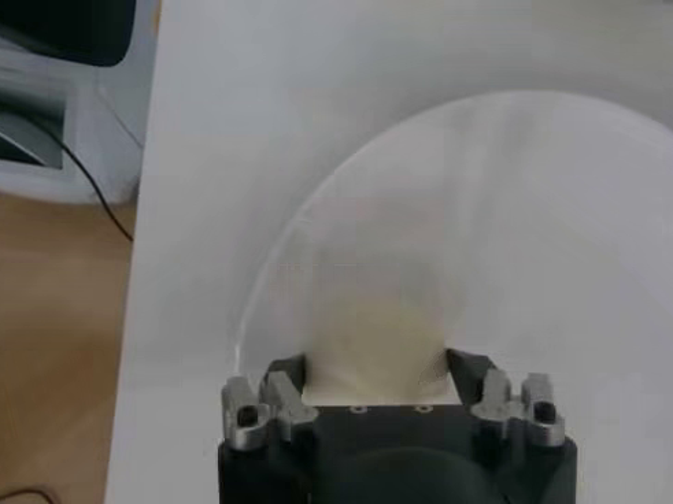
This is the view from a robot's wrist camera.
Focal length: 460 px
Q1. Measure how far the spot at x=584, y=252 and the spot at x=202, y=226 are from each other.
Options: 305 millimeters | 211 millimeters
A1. 211 millimeters

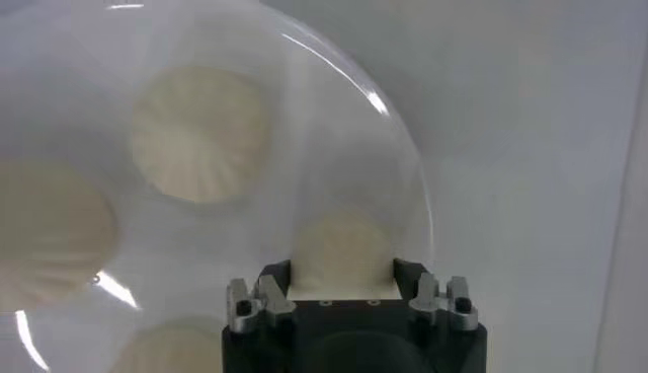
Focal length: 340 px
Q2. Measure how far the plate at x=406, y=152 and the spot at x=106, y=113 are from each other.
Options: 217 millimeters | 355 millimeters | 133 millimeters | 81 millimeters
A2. 217 millimeters

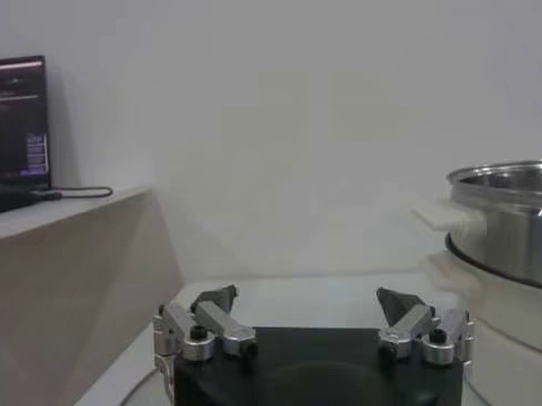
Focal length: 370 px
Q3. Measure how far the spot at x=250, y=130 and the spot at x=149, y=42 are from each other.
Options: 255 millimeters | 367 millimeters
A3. 255 millimeters

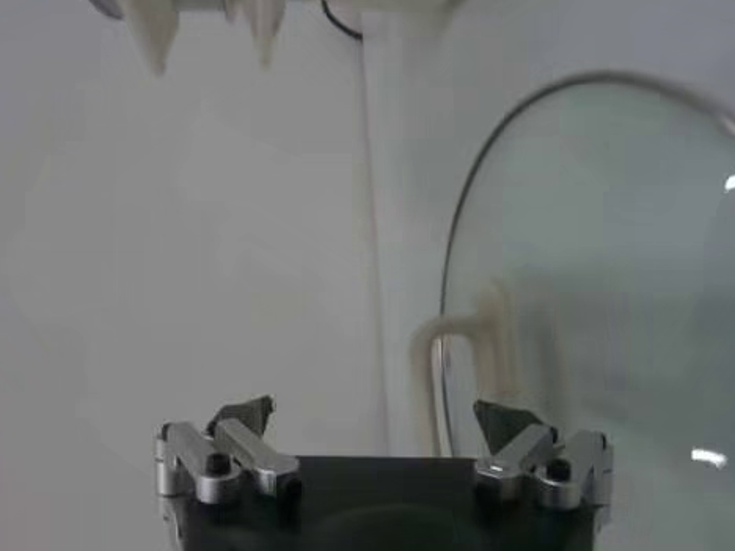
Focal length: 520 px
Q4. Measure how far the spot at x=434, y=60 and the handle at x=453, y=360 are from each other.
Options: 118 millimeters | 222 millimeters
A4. 222 millimeters

